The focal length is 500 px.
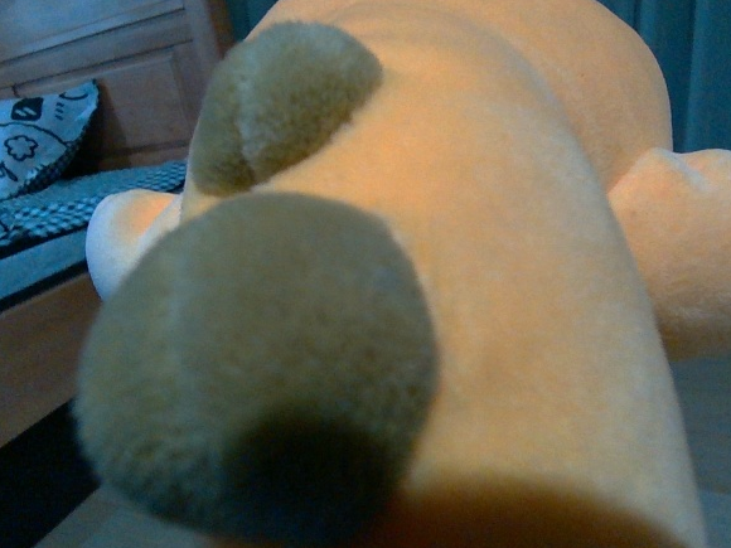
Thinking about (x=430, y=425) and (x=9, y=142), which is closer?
(x=430, y=425)

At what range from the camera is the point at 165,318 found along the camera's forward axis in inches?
2.54

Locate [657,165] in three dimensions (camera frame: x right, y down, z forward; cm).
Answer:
(6.1, -2.3, 10.4)

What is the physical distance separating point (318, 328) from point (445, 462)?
1.00 inches

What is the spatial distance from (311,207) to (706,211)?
0.082 metres

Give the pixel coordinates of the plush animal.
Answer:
(527, 268)

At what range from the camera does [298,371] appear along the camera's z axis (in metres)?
0.061

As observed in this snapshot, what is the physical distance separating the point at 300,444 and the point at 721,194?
0.097 metres

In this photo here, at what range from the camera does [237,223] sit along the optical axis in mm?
68

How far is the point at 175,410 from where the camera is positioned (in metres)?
0.061

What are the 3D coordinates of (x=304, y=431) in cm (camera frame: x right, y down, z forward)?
(-0.8, 1.9, 6.2)

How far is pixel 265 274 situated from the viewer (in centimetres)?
6.4

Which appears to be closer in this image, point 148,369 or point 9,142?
point 148,369

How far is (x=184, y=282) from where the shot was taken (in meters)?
0.065

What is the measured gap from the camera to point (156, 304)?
0.066 m

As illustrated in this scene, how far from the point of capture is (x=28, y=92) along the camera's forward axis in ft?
4.069

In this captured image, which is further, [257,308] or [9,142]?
[9,142]
